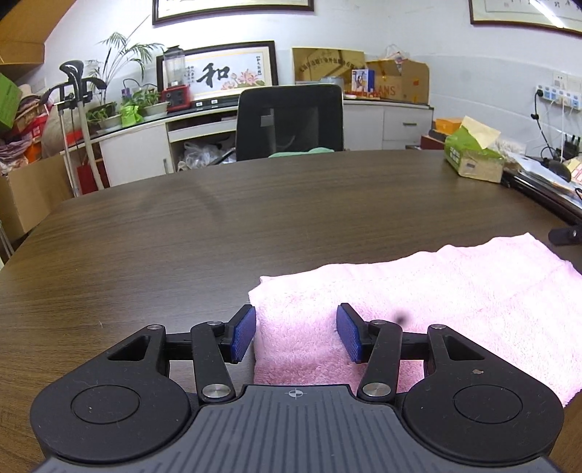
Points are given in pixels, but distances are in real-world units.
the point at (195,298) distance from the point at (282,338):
8.2 cm.
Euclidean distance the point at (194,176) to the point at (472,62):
163.8 cm.
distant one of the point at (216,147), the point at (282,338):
The point at (216,147).
